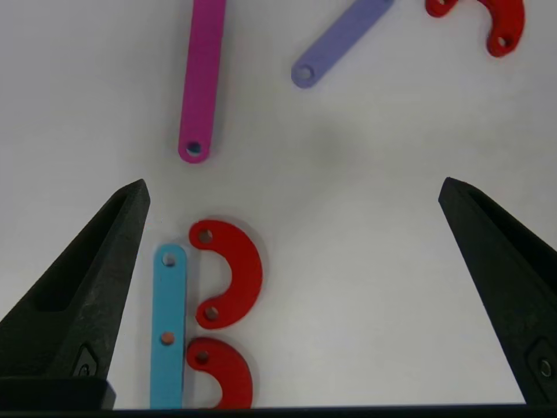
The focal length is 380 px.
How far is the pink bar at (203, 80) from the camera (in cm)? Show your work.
Actual size ≈ 2.0 cm
Edge pixels: (185, 79), (217, 82)
Apparent size = √((217 − 185)² + (82 − 79)²) = 32 px
Distance from the camera = focal length × actual size ÷ apparent size = 380 × 2.0 ÷ 32 = 23.8 cm
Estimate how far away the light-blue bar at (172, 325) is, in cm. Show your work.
Actual size ≈ 2.1 cm
Edge pixels: (152, 325), (185, 326)
Apparent size = √((185 − 152)² + (326 − 325)²) = 33 px
Distance from the camera = focal length × actual size ÷ apparent size = 380 × 2.1 ÷ 33 = 24.2 cm
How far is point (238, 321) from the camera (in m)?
0.250
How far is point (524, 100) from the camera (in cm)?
25.7
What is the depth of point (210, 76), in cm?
23.0
